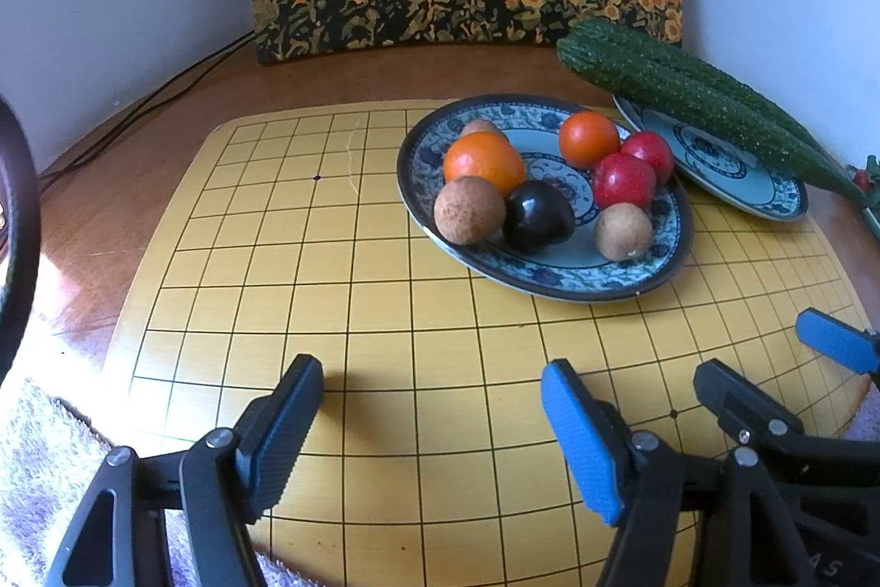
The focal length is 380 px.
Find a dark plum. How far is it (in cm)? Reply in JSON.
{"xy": [539, 218], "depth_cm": 13.2}
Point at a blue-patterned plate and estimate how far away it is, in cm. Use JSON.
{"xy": [570, 270], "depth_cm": 14.6}
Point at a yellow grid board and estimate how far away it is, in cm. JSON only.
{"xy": [430, 501], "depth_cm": 9.8}
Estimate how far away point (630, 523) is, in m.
0.047
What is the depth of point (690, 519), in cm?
8.5
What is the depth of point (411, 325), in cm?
13.7
